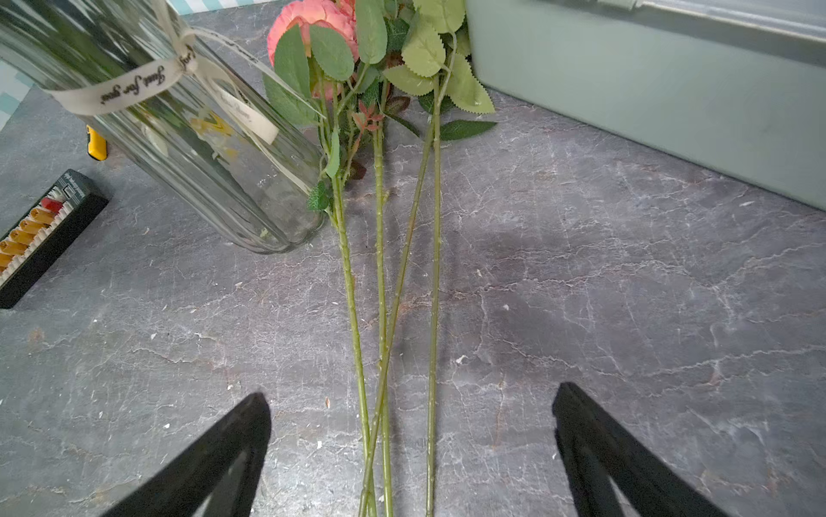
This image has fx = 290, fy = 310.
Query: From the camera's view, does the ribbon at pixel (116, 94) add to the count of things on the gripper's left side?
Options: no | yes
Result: yes
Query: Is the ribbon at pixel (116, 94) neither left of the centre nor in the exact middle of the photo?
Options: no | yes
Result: no
